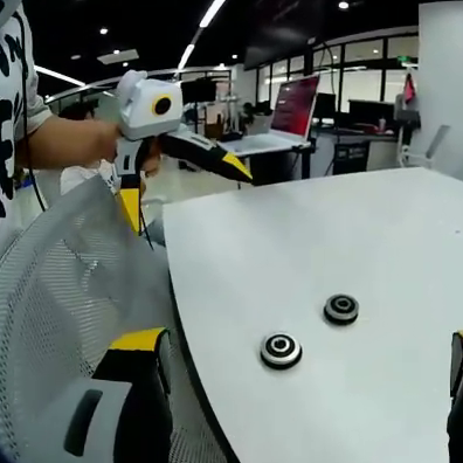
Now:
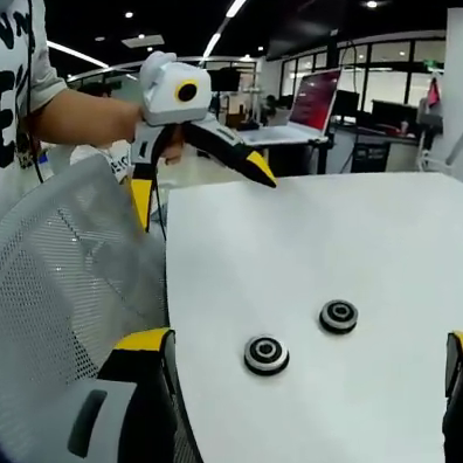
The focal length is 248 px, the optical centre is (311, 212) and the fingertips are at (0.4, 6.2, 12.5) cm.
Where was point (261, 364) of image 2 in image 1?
[277, 358]
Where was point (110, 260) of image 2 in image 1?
[110, 279]
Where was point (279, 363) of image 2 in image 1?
[293, 357]
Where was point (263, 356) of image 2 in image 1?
[278, 351]
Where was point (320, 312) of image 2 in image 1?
[324, 306]
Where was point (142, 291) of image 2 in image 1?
[143, 304]
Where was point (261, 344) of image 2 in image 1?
[275, 340]
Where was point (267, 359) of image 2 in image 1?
[282, 354]
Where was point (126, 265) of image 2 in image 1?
[125, 283]
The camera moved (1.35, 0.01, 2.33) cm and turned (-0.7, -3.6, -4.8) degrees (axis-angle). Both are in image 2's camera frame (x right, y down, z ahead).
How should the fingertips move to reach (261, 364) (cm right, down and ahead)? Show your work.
In image 1: (277, 358)
Lens distortion: too large to triangulate
Estimated depth ≈ 19.3 cm
Right of the camera ≈ -4.6 cm
Down from the camera ≈ 13.9 cm
Offset = (right, down, depth) − fingertips = (-4.6, 13.9, 19.3) − (0.4, 6.2, 12.5) = (-5.0, 7.7, 6.8) cm
Would the fingertips close on that exact spot? no
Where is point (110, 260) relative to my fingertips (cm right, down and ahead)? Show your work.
In image 1: (110, 279)
Lens distortion: too large to triangulate
Estimated depth ≈ 20.3 cm
Right of the camera ≈ -22.1 cm
Down from the camera ≈ 5.3 cm
Offset = (right, down, depth) − fingertips = (-22.1, 5.3, 20.3) − (0.4, 6.2, 12.5) = (-22.5, -0.9, 7.8) cm
Would the fingertips close on that exact spot? no
